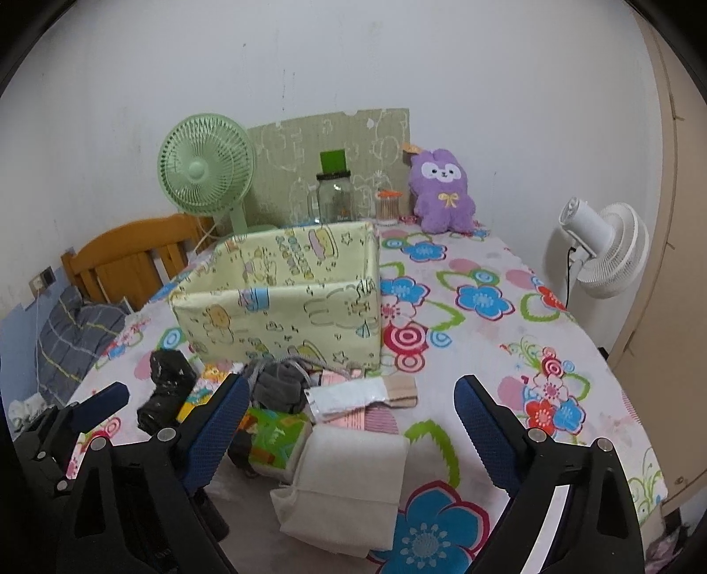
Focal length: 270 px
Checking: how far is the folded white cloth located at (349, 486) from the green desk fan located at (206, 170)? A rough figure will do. 52 cm.
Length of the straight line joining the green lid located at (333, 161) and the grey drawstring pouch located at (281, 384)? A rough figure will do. 44 cm.
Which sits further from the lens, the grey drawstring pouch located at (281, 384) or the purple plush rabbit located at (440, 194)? The purple plush rabbit.
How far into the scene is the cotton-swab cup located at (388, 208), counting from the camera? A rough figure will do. 58 cm.
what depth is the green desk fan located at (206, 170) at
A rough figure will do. 40 cm.
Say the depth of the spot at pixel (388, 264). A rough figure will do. 44 cm.
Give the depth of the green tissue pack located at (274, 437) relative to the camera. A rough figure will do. 17 cm.
